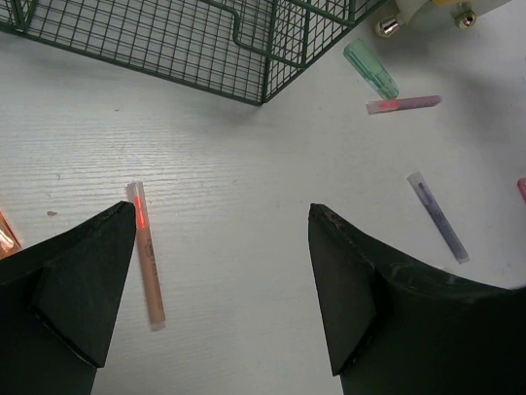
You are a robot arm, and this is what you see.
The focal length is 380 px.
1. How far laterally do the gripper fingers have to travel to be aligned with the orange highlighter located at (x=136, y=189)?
left: 7.8 centimetres
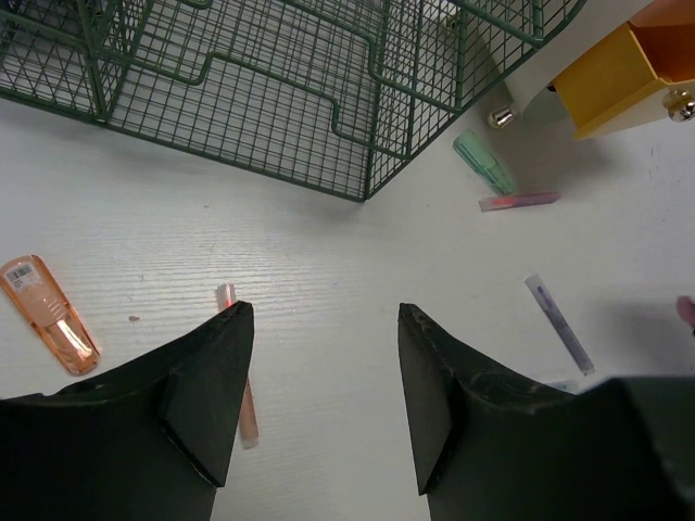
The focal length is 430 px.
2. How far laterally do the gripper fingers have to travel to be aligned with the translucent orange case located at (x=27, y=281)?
left: 19.6 centimetres
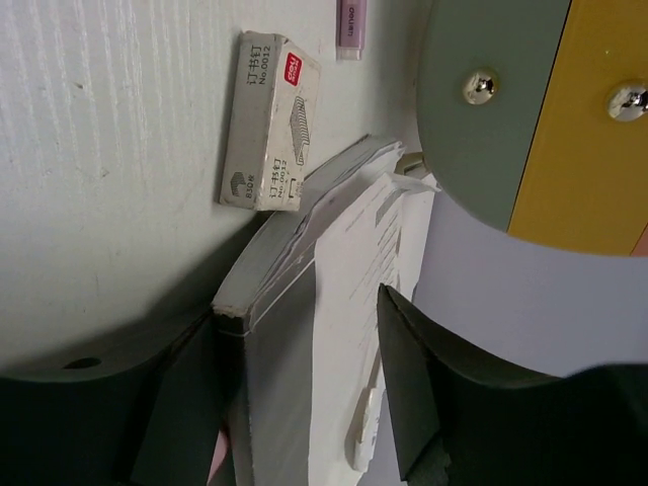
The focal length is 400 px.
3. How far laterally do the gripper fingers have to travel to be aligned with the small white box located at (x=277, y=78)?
left: 0.8 centimetres
